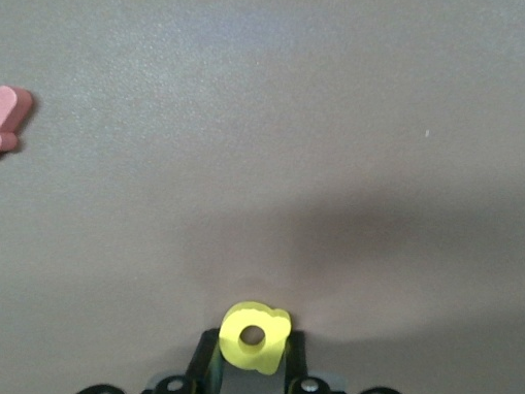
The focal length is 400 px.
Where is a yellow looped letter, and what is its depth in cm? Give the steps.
Location: (263, 356)
Edges: (243, 369), (262, 305)
Apparent size = sqrt((262 - 243)^2 + (369 - 305)^2) = 67 px
True size: about 2.4 cm
Distance from the camera = focal length * true size / apparent size = 400 * 2.4 / 67 = 14.3 cm
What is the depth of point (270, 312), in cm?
15.0
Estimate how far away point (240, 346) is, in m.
0.149
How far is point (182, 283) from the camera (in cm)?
15.5
